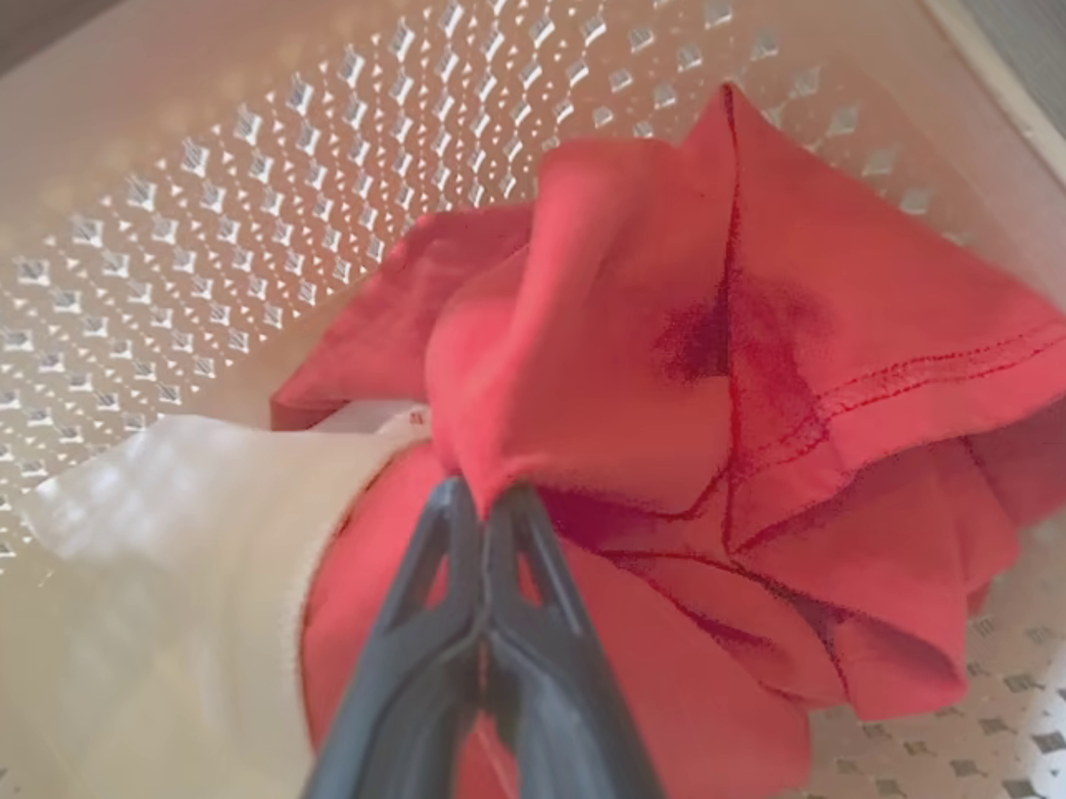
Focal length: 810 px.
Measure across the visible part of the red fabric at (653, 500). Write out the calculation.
Physical size: about 17.5 cm
Endpoints: (355, 300), (950, 701)
Size in pixels = sqrt((950 - 355)^2 + (701 - 300)^2) = 718 px
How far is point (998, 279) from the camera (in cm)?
15.8
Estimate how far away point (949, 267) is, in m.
0.159
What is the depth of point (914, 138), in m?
0.164
